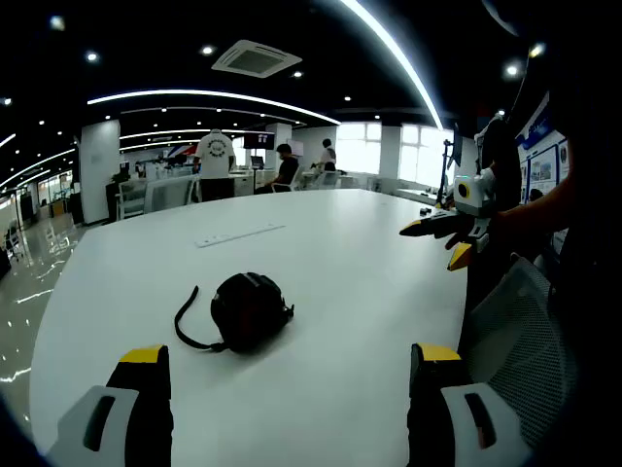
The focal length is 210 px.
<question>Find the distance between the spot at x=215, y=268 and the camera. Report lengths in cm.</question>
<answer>The distance between the lens and the spot at x=215, y=268 is 40.0 cm.</answer>
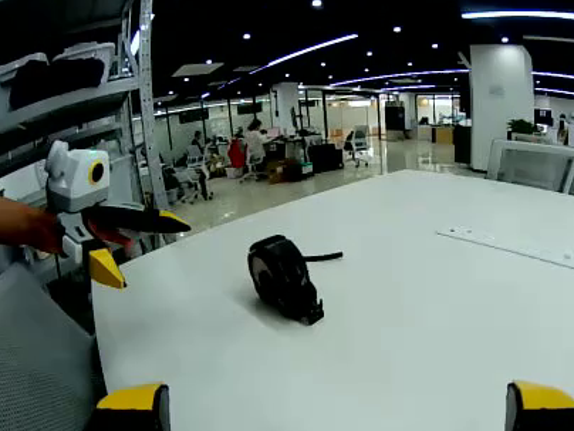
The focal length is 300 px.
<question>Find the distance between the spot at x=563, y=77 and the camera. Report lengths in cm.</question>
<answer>The distance between the lens and the spot at x=563, y=77 is 386.9 cm.</answer>
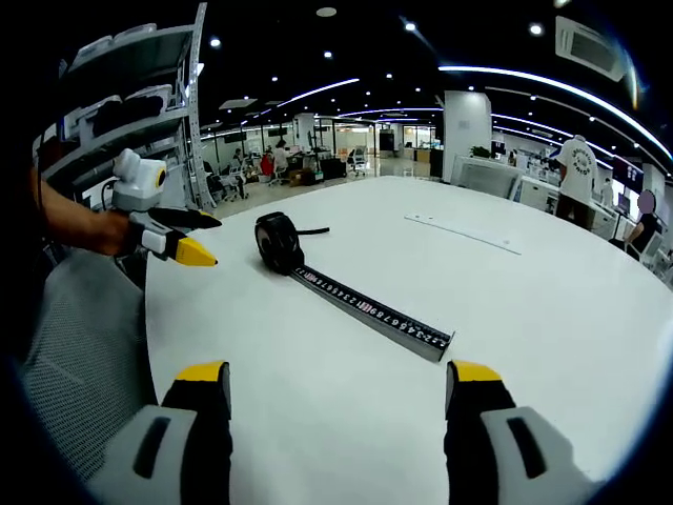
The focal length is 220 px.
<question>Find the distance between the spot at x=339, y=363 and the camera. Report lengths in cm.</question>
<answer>The distance between the lens and the spot at x=339, y=363 is 19.2 cm.</answer>
